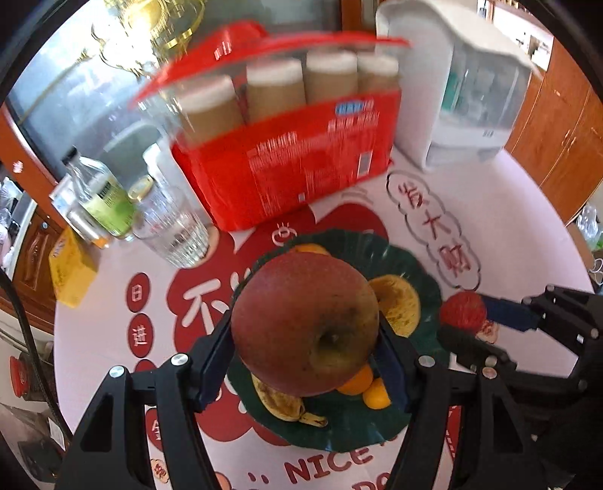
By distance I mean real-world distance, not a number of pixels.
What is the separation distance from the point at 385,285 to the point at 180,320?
236 millimetres

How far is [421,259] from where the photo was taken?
0.856 feet

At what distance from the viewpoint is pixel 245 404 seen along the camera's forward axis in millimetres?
180

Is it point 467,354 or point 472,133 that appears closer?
point 467,354

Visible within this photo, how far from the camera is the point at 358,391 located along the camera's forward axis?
175mm

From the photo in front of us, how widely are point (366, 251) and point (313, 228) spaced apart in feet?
0.26

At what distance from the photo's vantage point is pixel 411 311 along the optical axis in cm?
17.8

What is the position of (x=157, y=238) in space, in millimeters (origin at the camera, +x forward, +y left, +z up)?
(227, 161, 19)

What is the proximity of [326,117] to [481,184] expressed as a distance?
1.064 feet

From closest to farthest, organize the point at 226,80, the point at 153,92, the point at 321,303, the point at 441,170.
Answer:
1. the point at 321,303
2. the point at 153,92
3. the point at 226,80
4. the point at 441,170

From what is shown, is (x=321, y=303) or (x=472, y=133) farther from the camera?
(x=472, y=133)

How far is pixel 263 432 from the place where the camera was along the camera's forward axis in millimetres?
186

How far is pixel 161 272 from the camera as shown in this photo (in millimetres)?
287

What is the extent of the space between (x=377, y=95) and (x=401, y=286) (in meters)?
0.20

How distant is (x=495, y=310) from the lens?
4.30 inches

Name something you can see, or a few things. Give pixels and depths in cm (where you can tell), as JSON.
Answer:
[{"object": "white appliance", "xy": [452, 86], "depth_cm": 23.5}, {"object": "small apple", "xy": [462, 311], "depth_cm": 11.2}, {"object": "large dull-red apple", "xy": [305, 324], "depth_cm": 7.4}, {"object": "yellow-brown fruit", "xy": [400, 305], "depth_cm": 17.8}, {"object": "yellow box", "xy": [70, 267]}, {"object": "bottle", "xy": [102, 192]}]

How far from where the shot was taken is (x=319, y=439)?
163 millimetres

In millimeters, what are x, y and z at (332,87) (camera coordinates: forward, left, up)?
(186, -32, 167)
